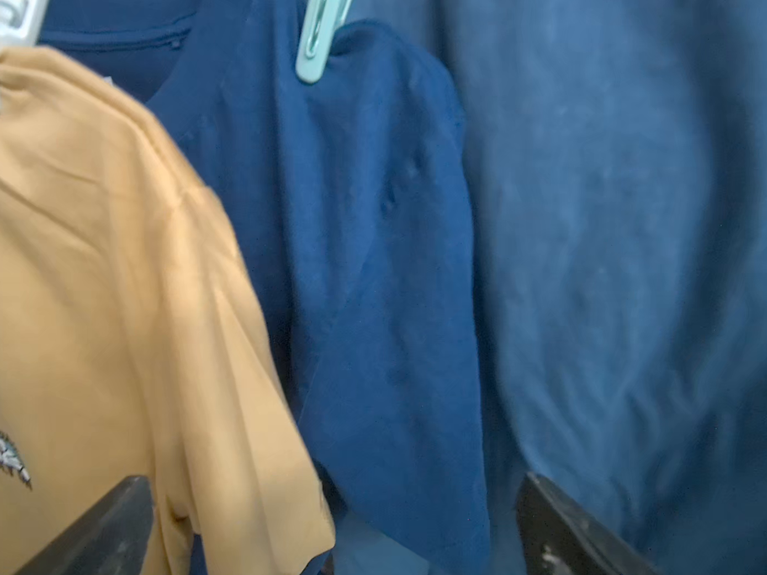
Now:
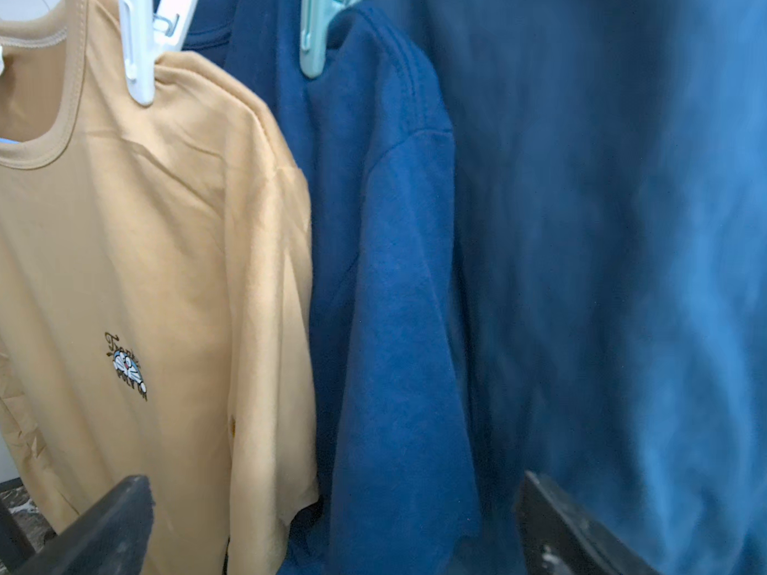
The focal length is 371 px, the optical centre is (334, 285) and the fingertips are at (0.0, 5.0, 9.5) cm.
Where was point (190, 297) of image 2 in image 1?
[81, 361]
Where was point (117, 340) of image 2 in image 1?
out of view
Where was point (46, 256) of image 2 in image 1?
out of view
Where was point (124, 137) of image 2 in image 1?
out of view
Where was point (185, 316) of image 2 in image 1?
[76, 384]
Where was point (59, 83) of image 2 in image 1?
out of view
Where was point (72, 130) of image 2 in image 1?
out of view
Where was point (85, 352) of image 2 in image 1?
out of view
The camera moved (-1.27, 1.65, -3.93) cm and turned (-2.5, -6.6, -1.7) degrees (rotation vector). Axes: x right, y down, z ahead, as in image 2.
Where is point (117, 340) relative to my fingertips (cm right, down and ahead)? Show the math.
In image 1: out of view, so can't triangulate
Depth ~ 26.2 cm
Right of the camera ~ -15.4 cm
Down from the camera ~ 3.6 cm
From the fingertips = (right, down, depth) - fingertips = (-15.4, 3.6, 26.2) - (0.0, 5.0, 9.5) = (-15.4, -1.4, 16.7) cm
Would the fingertips close on that exact spot? no
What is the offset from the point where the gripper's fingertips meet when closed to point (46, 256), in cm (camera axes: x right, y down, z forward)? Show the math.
In image 1: out of view, so can't triangulate
Depth ~ 24.7 cm
Right of the camera ~ -19.3 cm
Down from the camera ~ -1.8 cm
From the fingertips = (right, down, depth) - fingertips = (-19.3, -1.8, 24.7) - (0.0, 5.0, 9.5) = (-19.3, -6.8, 15.2) cm
Would the fingertips close on that exact spot? no
